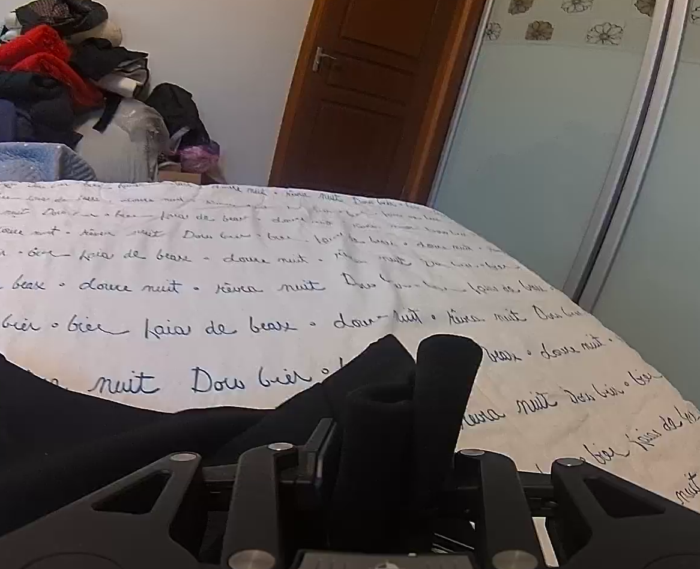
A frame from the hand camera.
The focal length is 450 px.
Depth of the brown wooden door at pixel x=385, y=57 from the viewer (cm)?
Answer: The depth is 239.3 cm.
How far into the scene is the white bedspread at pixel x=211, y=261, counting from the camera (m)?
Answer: Its depth is about 0.436 m.
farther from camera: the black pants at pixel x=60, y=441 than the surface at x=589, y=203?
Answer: Nope.
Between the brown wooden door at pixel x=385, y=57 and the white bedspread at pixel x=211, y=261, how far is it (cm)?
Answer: Just about 237.9 cm.
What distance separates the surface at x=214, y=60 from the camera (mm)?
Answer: I'd say 2161 mm.
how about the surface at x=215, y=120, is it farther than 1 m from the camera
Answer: Yep.
